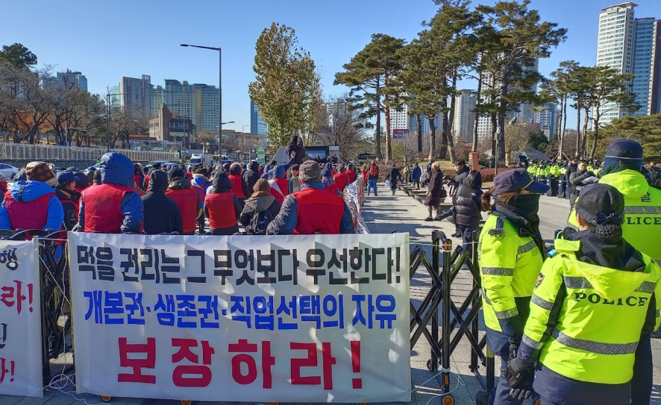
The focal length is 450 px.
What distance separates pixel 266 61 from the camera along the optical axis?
89.4 ft

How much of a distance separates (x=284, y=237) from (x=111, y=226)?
1.84m

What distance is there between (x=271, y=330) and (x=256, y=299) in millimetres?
258

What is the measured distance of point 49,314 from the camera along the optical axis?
3887mm

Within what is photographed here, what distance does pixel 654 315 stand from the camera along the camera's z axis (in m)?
2.32

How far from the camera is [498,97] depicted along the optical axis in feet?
119

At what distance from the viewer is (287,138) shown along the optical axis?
1102 inches

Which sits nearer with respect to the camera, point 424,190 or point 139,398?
point 139,398

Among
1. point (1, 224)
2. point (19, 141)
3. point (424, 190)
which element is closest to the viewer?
point (1, 224)

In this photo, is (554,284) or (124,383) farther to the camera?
(124,383)

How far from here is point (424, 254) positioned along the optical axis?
11.7 ft

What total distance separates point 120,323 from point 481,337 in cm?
357

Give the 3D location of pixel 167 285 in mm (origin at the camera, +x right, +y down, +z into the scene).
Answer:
(-1273, 645, 3510)

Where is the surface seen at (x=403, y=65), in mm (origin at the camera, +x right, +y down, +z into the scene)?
(6695, -12602, 41188)

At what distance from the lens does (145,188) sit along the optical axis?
1330 centimetres

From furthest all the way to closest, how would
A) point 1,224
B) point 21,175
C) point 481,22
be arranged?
point 481,22 > point 21,175 > point 1,224

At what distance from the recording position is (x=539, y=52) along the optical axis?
111 feet

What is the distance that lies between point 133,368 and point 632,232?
4.54 m

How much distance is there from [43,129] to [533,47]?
62.9 metres

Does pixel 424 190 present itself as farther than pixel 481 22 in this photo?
No

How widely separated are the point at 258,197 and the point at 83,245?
266cm

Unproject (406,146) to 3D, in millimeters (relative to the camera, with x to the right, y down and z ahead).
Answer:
(11585, -8525, 68188)

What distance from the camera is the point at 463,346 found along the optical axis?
15.1 feet
